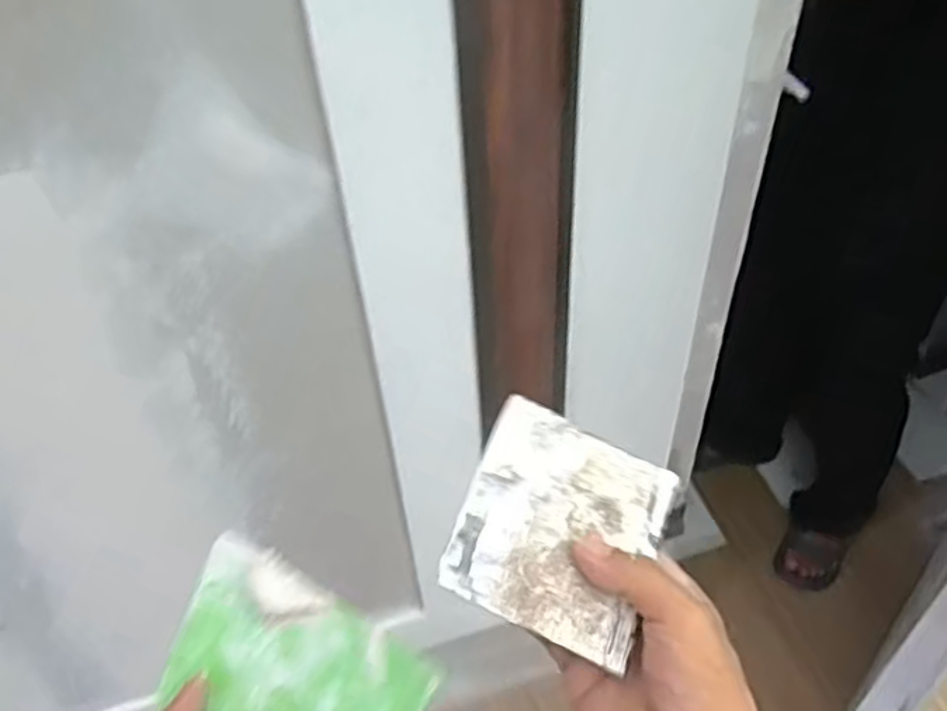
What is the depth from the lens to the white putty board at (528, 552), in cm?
41.6
